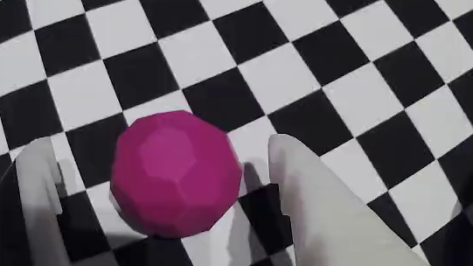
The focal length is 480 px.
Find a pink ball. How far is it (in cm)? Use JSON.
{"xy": [177, 174], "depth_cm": 10.6}
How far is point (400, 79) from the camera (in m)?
0.15
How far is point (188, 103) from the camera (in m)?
0.15
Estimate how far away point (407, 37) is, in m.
0.16
